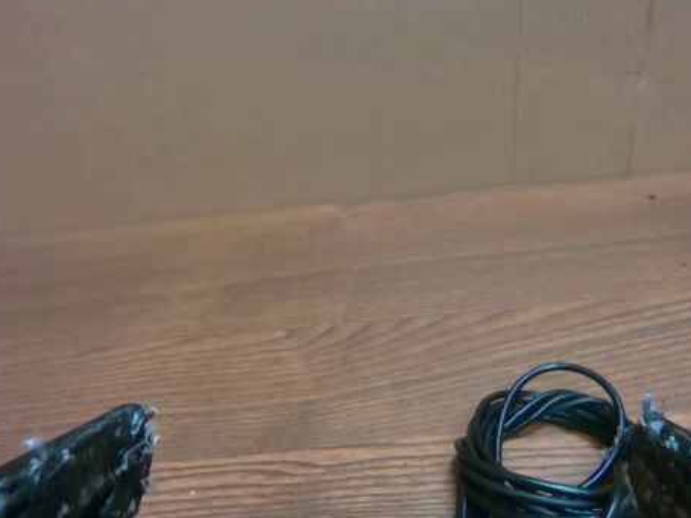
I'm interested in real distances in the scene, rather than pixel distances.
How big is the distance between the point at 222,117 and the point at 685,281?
1.658 feet

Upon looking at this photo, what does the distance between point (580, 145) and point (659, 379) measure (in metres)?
0.357

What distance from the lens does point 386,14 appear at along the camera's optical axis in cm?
52.5

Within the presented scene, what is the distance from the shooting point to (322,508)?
0.268 meters

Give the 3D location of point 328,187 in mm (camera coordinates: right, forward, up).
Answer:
(-19, 620, 89)

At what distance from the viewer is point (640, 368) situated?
314mm

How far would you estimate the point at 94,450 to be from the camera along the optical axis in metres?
0.083

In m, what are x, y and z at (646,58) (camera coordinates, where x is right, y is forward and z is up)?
(0.341, 0.525, 0.228)

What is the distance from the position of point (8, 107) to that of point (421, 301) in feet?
1.718

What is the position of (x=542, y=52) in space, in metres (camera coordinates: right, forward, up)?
(0.221, 0.531, 0.231)

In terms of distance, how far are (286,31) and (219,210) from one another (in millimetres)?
231

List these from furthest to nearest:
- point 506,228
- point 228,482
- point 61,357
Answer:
point 506,228, point 61,357, point 228,482

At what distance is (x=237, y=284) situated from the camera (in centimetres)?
48.8

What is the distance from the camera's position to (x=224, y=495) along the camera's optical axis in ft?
0.938

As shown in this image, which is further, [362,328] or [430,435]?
[362,328]

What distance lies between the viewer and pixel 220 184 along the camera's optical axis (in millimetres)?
627

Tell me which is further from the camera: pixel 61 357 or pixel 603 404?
pixel 61 357

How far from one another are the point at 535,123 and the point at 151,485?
522 mm

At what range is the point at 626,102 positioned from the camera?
0.548 meters

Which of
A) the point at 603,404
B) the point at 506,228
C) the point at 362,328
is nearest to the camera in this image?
the point at 603,404

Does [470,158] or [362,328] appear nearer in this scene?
[362,328]

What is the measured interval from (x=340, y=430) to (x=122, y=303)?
27.9 cm

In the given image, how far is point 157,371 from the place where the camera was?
0.391 meters
